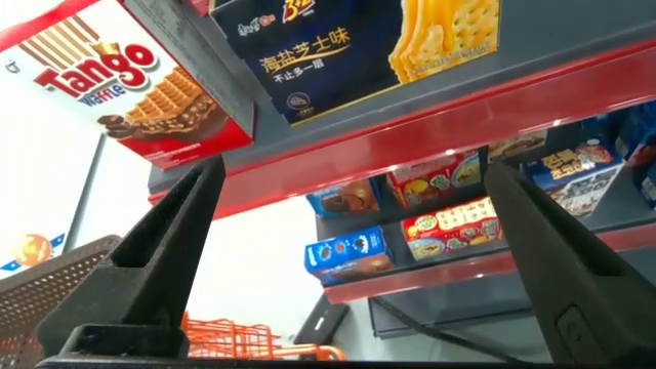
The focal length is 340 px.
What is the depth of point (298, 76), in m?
0.222
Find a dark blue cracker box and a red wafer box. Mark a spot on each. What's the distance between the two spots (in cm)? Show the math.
Dark blue cracker box: at (350, 256), depth ~ 52.1 cm
Red wafer box: at (115, 56), depth ~ 19.5 cm
Offset in the image plane ~ 24.2 cm
Depth offset = 52.1 - 19.5 = 32.6 cm
Total distance = sqrt(offset in the image plane**2 + depth offset**2) = sqrt(24.2**2 + 32.6**2) = 40.6 cm
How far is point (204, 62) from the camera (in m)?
0.229
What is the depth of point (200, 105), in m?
0.231
